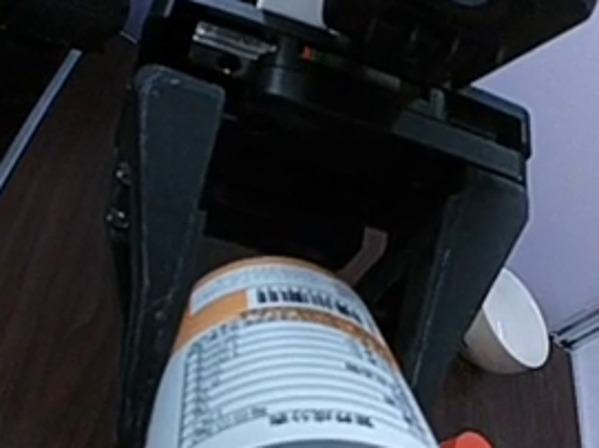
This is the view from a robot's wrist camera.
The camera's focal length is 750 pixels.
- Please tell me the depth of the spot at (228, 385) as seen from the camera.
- Depth: 4.2in.
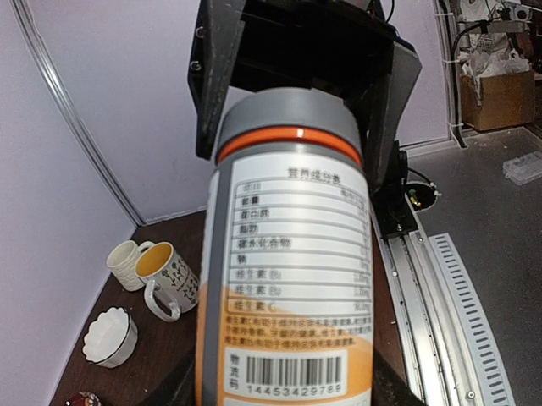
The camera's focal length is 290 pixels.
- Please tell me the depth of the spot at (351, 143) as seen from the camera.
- Depth: 3.2in.
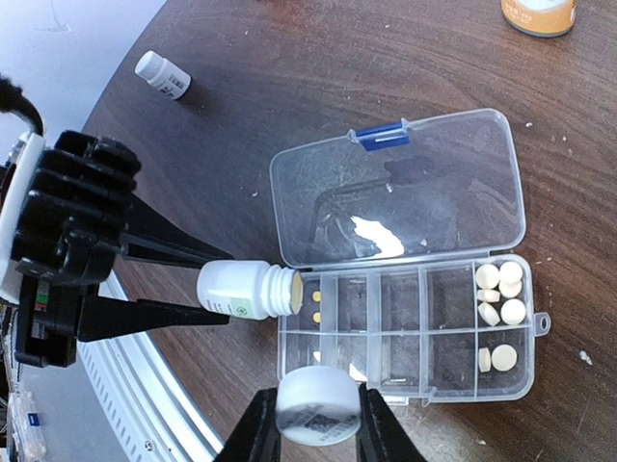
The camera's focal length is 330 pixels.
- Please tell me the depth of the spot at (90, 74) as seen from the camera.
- Depth: 19.2in.
